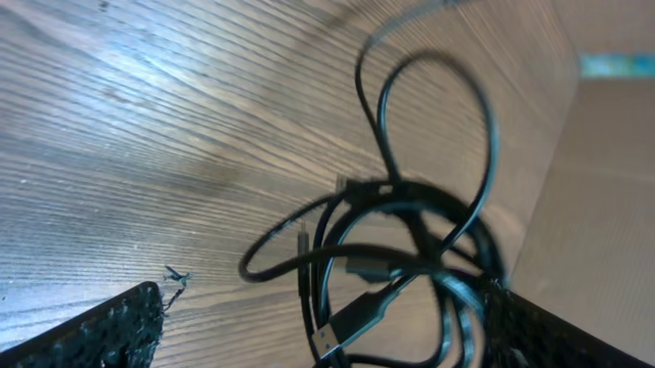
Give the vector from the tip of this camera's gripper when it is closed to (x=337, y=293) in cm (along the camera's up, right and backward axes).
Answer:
(-9.9, 1.2, -30.8)

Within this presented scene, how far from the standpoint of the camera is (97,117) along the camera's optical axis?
0.696 ft

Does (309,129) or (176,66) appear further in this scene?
(309,129)

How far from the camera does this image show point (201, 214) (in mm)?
272

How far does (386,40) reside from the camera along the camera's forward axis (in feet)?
1.167

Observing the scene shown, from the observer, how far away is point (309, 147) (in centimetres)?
32.5

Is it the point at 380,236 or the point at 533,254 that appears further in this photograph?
the point at 533,254

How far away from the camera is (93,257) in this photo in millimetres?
230

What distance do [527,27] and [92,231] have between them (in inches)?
26.05

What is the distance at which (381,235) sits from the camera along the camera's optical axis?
0.431 metres

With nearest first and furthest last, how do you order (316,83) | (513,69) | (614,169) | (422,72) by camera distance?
1. (316,83)
2. (422,72)
3. (513,69)
4. (614,169)

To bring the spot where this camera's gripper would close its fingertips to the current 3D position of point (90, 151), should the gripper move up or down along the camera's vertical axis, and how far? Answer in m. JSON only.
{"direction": "up", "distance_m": 0.055}

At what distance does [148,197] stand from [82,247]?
5.2cm

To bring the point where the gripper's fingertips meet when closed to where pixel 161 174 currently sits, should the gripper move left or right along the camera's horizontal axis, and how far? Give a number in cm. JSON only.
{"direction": "left", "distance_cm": 12.3}

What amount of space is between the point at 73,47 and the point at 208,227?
0.500 ft

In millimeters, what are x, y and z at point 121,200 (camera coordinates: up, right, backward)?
(-12, -146, -232)

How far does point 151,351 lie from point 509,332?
0.094 metres

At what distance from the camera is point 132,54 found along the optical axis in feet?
0.709

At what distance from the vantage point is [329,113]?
0.330 metres

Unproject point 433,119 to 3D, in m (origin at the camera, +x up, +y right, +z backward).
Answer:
(0.087, 0.140, -0.443)

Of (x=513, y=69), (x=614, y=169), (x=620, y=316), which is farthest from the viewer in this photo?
(x=614, y=169)

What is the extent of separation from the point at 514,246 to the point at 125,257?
770 mm

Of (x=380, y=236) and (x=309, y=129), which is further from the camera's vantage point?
(x=380, y=236)

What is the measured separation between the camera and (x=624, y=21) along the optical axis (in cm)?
58.5

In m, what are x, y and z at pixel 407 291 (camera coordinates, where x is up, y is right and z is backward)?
(-0.163, 0.120, -0.504)

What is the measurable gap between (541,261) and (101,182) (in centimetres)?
84.3

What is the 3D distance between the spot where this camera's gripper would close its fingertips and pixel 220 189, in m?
0.205
